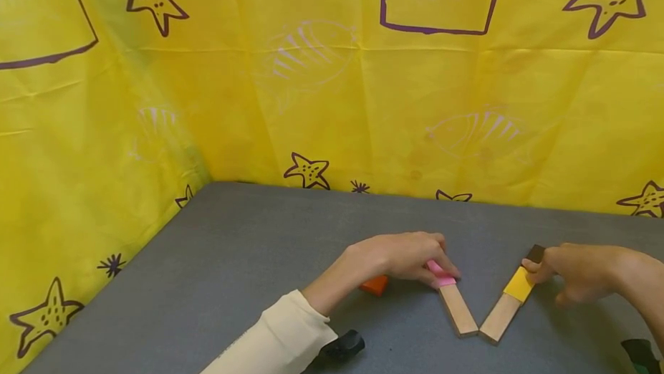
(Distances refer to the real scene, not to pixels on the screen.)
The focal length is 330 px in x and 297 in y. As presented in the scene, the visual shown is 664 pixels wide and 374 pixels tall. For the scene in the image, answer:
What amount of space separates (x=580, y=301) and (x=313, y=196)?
0.470 metres

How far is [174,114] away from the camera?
0.667 meters

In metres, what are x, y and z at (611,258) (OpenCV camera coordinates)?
(0.278, 0.080, 0.301)

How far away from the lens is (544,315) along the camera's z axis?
415mm

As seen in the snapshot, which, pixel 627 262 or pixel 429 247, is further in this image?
pixel 429 247

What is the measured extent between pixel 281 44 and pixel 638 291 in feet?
1.815

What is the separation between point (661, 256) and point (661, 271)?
0.796ft

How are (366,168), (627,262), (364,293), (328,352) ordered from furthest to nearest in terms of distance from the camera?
1. (366,168)
2. (364,293)
3. (328,352)
4. (627,262)

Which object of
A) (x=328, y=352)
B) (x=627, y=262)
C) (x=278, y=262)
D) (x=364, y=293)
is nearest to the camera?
(x=627, y=262)

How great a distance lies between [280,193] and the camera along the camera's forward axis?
68.2 centimetres

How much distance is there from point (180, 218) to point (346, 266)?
406mm

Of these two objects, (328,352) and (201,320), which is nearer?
(328,352)

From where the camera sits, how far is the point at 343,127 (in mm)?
585

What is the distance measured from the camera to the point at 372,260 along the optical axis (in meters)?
0.380

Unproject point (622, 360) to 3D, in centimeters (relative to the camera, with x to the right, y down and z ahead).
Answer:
(34.3, 23.0, 35.6)

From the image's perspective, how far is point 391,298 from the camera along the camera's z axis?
1.534 feet

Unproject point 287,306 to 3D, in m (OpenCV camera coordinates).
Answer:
(-0.045, 0.140, 0.361)

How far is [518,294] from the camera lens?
43.2 cm

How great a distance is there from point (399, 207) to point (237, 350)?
0.386m

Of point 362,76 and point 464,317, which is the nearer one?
point 464,317

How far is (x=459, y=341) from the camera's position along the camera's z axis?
1.327ft

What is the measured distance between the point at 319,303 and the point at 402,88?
35.8 centimetres

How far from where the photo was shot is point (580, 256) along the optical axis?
1.093 feet
